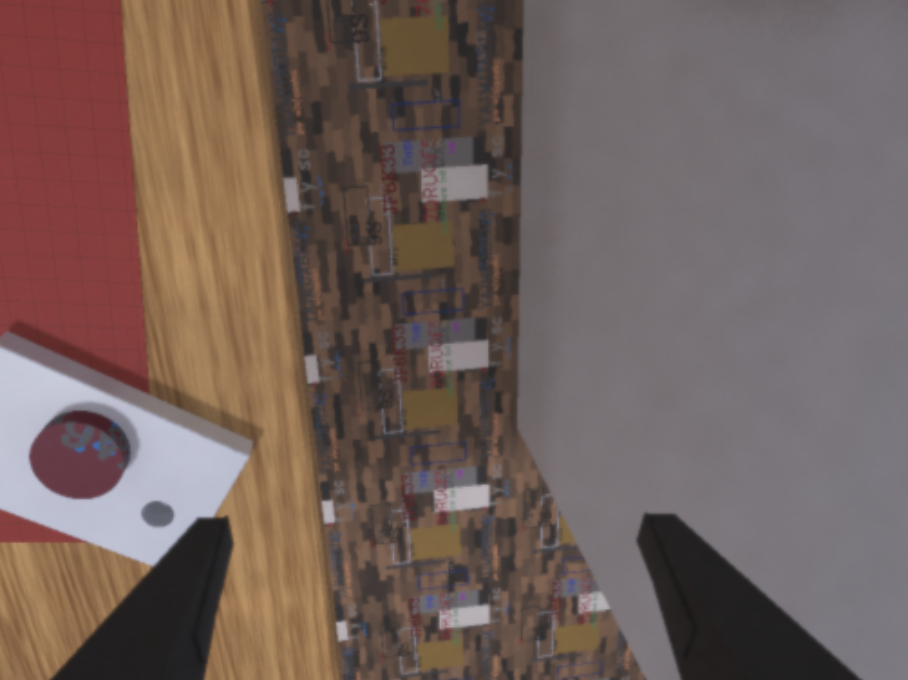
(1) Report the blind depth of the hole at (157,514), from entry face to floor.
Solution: 9 millimetres.
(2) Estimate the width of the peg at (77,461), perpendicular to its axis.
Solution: 31 millimetres.
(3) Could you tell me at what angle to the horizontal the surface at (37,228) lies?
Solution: 0 deg.
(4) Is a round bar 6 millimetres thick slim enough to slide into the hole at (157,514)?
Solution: Yep.
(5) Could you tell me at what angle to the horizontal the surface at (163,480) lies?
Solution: 0 deg.
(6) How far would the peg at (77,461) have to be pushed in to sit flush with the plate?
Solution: 8 millimetres.
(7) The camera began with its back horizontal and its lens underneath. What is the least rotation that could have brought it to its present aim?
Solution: 24 deg.
